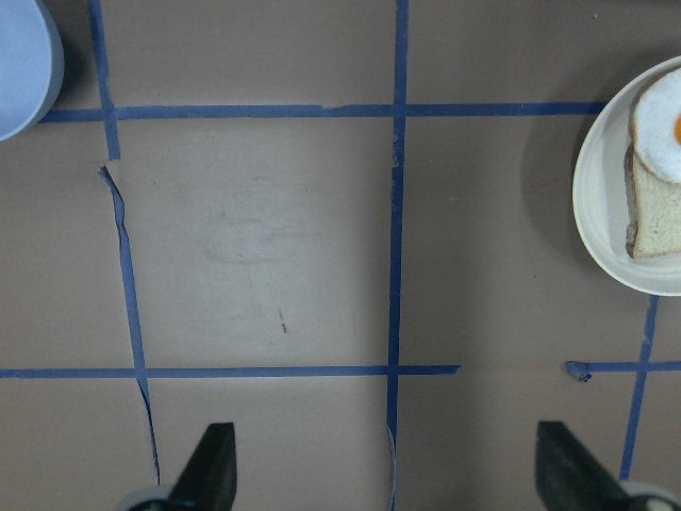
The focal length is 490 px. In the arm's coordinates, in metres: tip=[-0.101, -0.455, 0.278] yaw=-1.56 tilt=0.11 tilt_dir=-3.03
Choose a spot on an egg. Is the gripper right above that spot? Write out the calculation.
Egg: pixel (655, 119)
Where the gripper would land: (355, 251)
Offset right in the picture ≈ 0.235 m
Offset up in the picture ≈ 0.105 m
Picture right, in the arm's axes = (cos(yaw), sin(yaw)) = (cos(-1.56), sin(-1.56)) = (0.011, -1.000)
Picture up, in the arm's axes = (-sin(yaw), cos(yaw)) = (1.000, 0.011)
Move = offset right × picture right + offset up × picture up = 0.235 × (0.011, -1.000) + 0.105 × (1.000, 0.011) = (0.108, -0.234) m
Target = tip + move = (-0.101, -0.455) + (0.108, -0.234) = (0.007, -0.689) m
Distance to move = √(0.108² + (-0.234)²) = 0.258 m
Lined up (within 0.02 m)? 0.258 ≥ 0.02, so no
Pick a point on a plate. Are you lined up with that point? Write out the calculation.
Plate: pixel (599, 192)
Where the gripper would land: (355, 251)
Offset right in the picture ≈ 0.207 m
Offset up in the picture ≈ 0.048 m
Picture right, in the arm's axes = (cos(yaw), sin(yaw)) = (cos(-1.56), sin(-1.56)) = (0.011, -1.000)
Picture up, in the arm's axes = (-sin(yaw), cos(yaw)) = (1.000, 0.011)
Move = offset right × picture right + offset up × picture up = 0.207 × (0.011, -1.000) + 0.048 × (1.000, 0.011) = (0.050, -0.206) m
Target = tip + move = (-0.101, -0.455) + (0.050, -0.206) = (-0.051, -0.661) m
Distance to move = √(0.050² + (-0.206)²) = 0.212 m
Lined up (within 0.02 m)? 0.212 ≥ 0.02, so no
